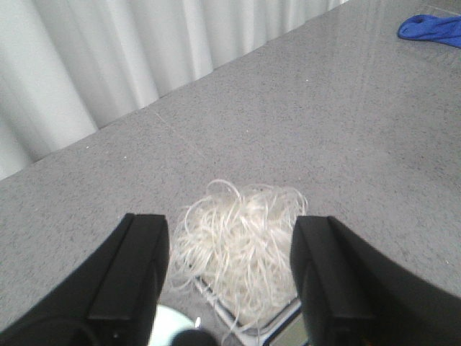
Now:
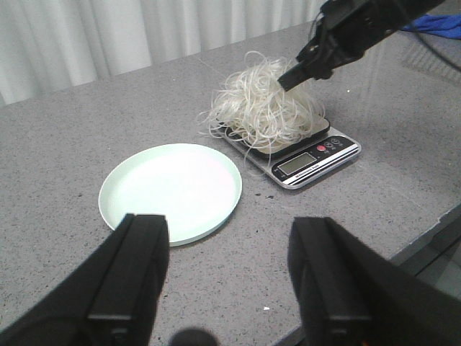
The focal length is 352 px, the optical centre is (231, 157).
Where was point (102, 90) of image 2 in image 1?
[34, 185]
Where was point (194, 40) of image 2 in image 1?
[149, 87]
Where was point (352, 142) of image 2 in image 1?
hidden
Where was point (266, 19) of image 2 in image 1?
[237, 41]
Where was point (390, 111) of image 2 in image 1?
[408, 198]
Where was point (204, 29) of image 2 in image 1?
[159, 71]
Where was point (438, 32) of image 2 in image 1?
[450, 41]
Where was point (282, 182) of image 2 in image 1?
out of view
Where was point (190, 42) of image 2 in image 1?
[144, 91]
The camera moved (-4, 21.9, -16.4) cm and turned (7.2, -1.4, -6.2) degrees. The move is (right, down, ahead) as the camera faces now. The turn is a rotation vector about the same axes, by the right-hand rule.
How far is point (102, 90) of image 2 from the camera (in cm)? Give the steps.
Same point in image 1: (34, 185)
Lens distortion: small
Corrected for the turn = (34, 185) rotated by (-7.2, 1.4, 6.2) degrees = (38, 208)
Shift in y = 208 − 90 = 118 px
Pixels from centre = 208 − 157 = 51 px
Depth = (focal length × move down − pixels from centre × move ahead) / shift = (352 × 21.9 − 51 × (-16.4)) / 118 = (7708.8 − (-836.4)) / 118 = 8545.2 / 118 = 72.4 cm
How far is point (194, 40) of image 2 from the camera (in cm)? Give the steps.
Same point in image 1: (149, 87)
Lens distortion: small
Corrected for the turn = (149, 87) rotated by (-7.2, 1.4, 6.2) degrees = (165, 125)
Shift in y = 125 − 40 = 85 px
Pixels from centre = 125 − 157 = -32 px
Depth = (focal length × move down − pixels from centre × move ahead) / shift = (352 × 21.9 − (-32) × (-16.4)) / 85 = (7708.8 − 524.8) / 85 = 7184 / 85 = 84.5 cm
